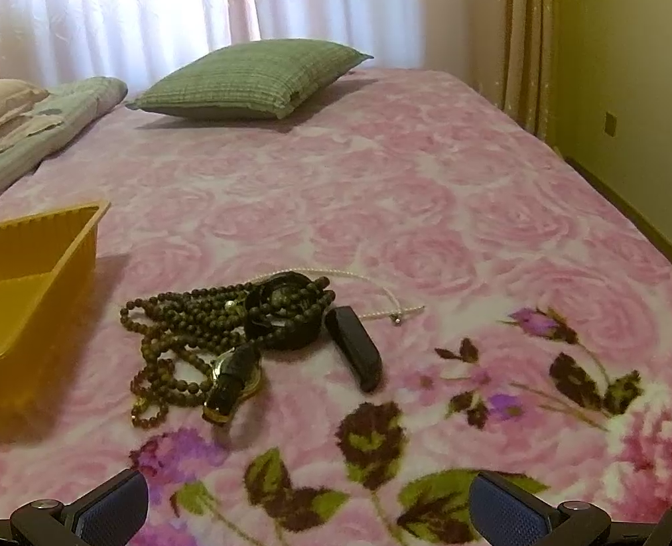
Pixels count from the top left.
Q1. What's the depth to the spot at x=635, y=65, in m? A rough figure will do.
A1. 1.6

Q2. Give me the range from the camera to the spot at x=544, y=318. (in m) A rough figure will do.
A2. 0.4

Q3. Okay, how far behind the spot at x=326, y=231 does the spot at x=567, y=91 sit, in m? A rough figure will do.
A3. 1.5

